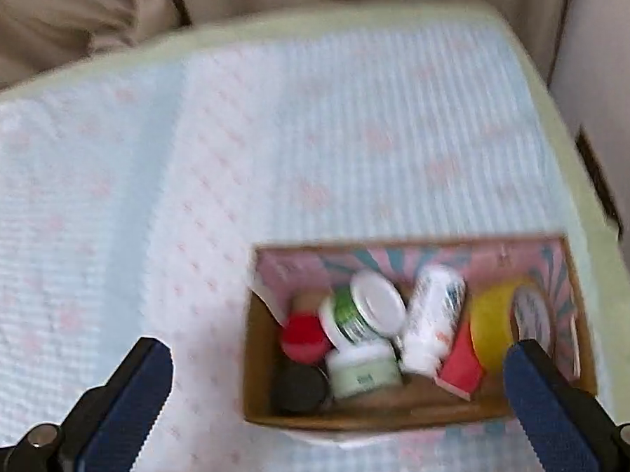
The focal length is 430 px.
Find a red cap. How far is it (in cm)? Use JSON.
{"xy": [303, 336], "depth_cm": 42.4}
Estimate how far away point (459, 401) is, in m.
0.401
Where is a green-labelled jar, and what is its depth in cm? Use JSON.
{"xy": [357, 308], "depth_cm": 39.9}
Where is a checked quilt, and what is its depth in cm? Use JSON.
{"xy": [123, 239], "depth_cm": 55.5}
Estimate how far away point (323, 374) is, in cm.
40.3
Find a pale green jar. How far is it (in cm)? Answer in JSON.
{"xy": [363, 371], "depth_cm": 38.5}
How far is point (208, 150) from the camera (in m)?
0.611
